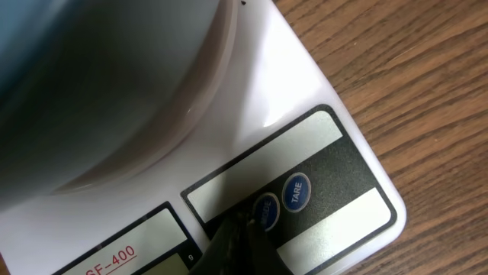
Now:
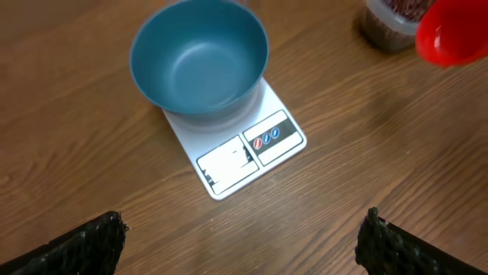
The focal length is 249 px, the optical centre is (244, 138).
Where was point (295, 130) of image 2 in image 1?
[369, 181]
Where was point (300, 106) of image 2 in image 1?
[378, 76]
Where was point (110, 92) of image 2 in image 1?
out of view
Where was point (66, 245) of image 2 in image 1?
on the gripper
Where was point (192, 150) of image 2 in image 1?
[21, 256]
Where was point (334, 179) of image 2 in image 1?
out of view
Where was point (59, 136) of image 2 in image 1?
out of view
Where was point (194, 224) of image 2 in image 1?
out of view
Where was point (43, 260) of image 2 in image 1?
on the gripper
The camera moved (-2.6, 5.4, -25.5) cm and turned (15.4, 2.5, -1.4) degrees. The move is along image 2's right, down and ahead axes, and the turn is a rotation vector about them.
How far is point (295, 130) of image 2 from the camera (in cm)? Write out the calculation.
Same point in image 1: (369, 181)
Lens distortion: small
With the camera's turn undone = (369, 181) rotated by (-15.4, -2.5, 1.4) degrees = (364, 257)
Parallax in y = 257 - 130 = 127 px
Pixels from centre = 257 - 138 = 119 px
Depth = (focal length × move down - pixels from centre × move ahead) / parallax = (249 × 5.4 - 119 × (-25.5)) / 127 = (1344.6 - (-3034.5)) / 127 = 4379.1 / 127 = 34.5 cm
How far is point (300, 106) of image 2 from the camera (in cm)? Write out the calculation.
Same point in image 1: (378, 76)
Lens distortion: small
With the camera's turn undone = (378, 76) rotated by (-15.4, -2.5, 1.4) degrees = (361, 148)
Parallax in x = 361 - 300 = 61 px
Pixels from centre = 361 - 244 = 117 px
Depth = (focal length × move right - pixels from centre × move ahead) / parallax = (249 × (-2.6) - 117 × (-25.5)) / 61 = (-647.4 - (-2983.5)) / 61 = 2336.1 / 61 = 38.3 cm
